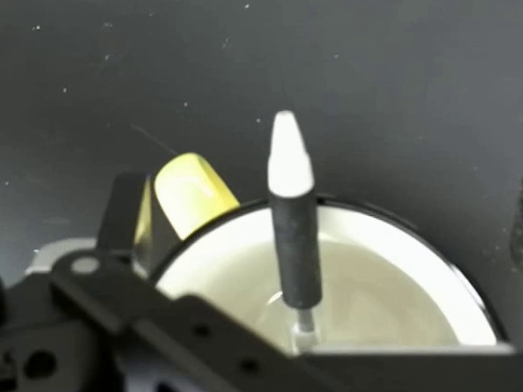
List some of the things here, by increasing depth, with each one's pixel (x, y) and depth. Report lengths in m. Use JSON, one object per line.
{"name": "black and white marker", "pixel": [290, 179], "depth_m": 0.150}
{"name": "white mug", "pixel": [384, 287], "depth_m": 0.162}

